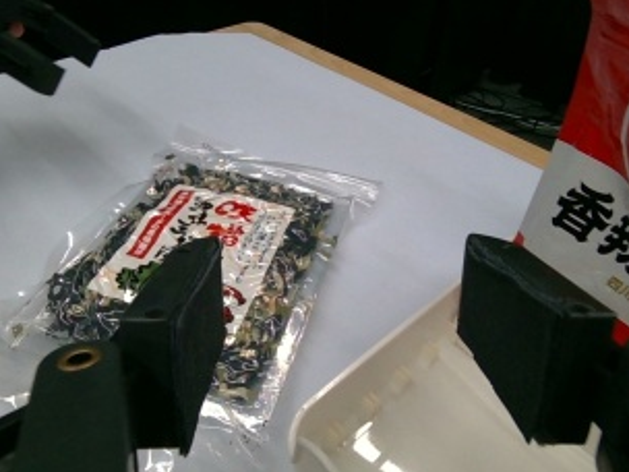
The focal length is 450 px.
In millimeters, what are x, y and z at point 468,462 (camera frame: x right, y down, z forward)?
(78, 114, 228)

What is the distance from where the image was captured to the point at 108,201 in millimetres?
353

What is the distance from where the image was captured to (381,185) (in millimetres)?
396

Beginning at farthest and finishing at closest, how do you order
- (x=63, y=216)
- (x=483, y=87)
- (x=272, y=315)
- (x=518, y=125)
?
(x=483, y=87), (x=518, y=125), (x=63, y=216), (x=272, y=315)

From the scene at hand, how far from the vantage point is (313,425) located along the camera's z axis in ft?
0.658

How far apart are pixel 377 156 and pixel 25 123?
34.5 centimetres

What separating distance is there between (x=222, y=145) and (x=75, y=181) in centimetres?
13.2

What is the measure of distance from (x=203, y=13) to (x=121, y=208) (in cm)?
123.3

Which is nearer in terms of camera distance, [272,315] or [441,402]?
[441,402]

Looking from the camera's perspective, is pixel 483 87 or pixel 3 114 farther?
pixel 483 87

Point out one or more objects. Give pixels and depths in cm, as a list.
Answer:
- packet (257, 249): 31.0 cm

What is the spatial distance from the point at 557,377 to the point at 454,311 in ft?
0.645

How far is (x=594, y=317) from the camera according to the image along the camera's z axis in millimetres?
68

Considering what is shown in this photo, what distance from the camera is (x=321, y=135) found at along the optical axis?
453 millimetres

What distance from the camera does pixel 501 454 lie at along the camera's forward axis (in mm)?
232

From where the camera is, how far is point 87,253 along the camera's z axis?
297mm

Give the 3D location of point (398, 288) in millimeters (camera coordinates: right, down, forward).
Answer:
(58, 37, 314)

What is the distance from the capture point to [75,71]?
0.519m
